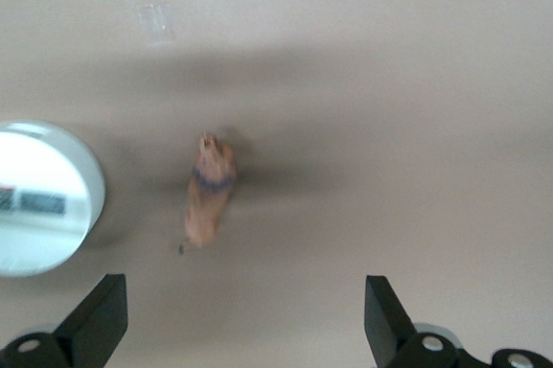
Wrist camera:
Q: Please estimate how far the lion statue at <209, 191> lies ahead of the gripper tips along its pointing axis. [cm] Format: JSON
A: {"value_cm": 12.1}
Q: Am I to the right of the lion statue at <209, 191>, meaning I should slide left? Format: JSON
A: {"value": true}
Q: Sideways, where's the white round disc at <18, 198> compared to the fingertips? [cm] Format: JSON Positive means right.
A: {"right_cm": -18.4}
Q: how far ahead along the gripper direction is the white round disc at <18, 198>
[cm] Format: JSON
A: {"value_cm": 14.2}
